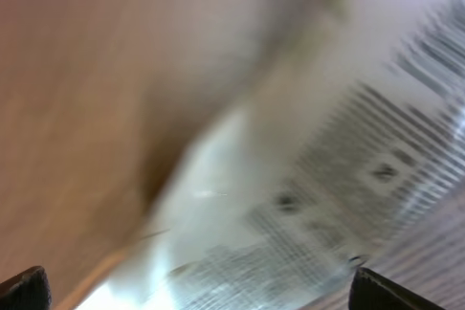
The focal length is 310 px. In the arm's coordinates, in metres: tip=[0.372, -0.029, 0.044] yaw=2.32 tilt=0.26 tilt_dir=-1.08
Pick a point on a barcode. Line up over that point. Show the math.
Barcode: pixel (459, 43)
Going straight down, the gripper lands at: (227, 207)
Gap right in the picture ≈ 0.074 m
Gap up in the picture ≈ 0.069 m
Picture right, in the arm's axes = (cos(yaw), sin(yaw)) = (cos(2.32), sin(2.32)) = (-0.681, 0.732)
Picture up, in the arm's axes = (-sin(yaw), cos(yaw)) = (-0.732, -0.681)
Move = gap right * picture right + gap up * picture up = 0.074 * (-0.681, 0.732) + 0.069 * (-0.732, -0.681) = (-0.101, 0.007) m
Target = tip + move = (0.372, -0.029) + (-0.101, 0.007) = (0.271, -0.022) m
Distance to move = sqrt((-0.101)^2 + 0.007^2) = 0.101 m
Lined up before moving (within 0.02 m)? 0.101 >= 0.02, so no
